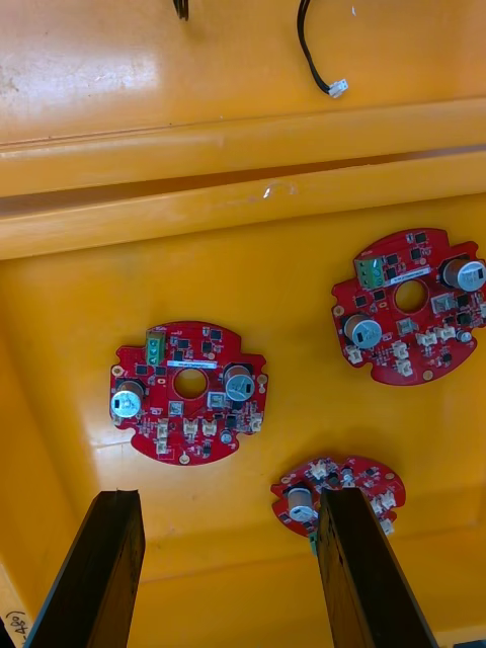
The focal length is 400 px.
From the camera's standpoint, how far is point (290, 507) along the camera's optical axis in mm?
260

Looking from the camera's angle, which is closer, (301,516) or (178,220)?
(178,220)

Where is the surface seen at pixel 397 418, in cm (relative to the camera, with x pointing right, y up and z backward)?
(10.9, -6.9, -26.3)

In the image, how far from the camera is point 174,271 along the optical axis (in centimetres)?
21.5

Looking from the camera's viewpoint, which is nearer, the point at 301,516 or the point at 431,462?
the point at 301,516

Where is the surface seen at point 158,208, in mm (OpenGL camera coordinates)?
(-26, 37, -140)

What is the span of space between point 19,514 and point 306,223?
0.223 meters

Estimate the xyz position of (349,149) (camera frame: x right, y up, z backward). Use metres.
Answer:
(0.041, 0.058, -0.138)

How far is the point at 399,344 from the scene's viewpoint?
224 mm

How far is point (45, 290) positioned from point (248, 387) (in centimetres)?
12.2

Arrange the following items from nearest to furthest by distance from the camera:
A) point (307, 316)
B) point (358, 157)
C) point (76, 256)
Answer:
1. point (358, 157)
2. point (76, 256)
3. point (307, 316)

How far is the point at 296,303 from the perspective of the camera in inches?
8.91

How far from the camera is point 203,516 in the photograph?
0.927 feet

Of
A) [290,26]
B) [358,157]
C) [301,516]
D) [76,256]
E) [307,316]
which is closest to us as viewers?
[358,157]

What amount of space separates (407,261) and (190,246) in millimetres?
119

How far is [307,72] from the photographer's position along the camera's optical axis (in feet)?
0.606

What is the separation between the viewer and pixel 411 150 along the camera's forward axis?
14.0 cm

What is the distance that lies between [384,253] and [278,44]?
11.6 centimetres

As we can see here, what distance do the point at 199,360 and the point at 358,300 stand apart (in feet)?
0.315

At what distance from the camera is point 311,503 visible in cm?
26.3

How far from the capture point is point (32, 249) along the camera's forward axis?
0.143 m

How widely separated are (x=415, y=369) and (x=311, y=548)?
160mm

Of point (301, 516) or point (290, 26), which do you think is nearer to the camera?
point (290, 26)
